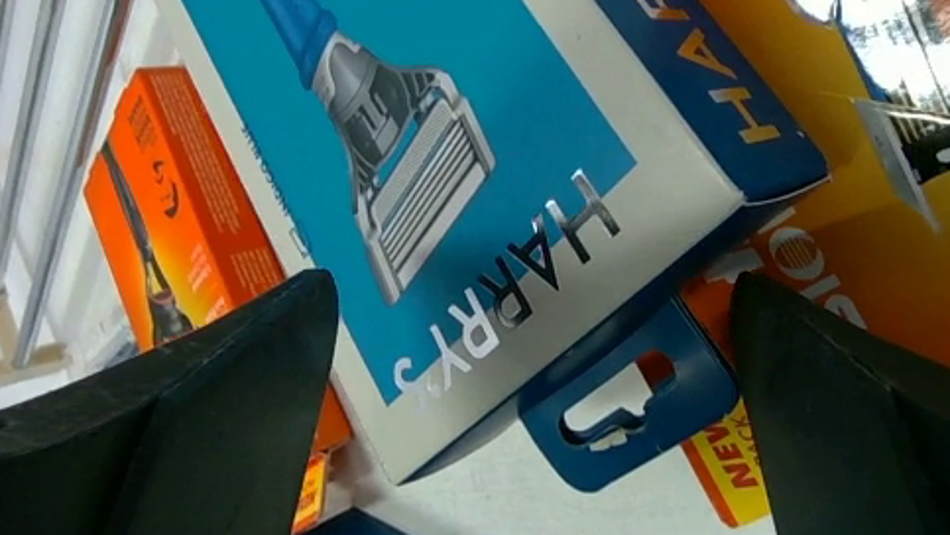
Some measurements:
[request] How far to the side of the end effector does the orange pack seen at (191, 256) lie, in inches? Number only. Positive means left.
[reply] +5.3
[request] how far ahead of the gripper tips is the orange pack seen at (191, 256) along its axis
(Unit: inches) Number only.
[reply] 3.7
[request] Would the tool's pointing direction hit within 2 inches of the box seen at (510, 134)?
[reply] yes
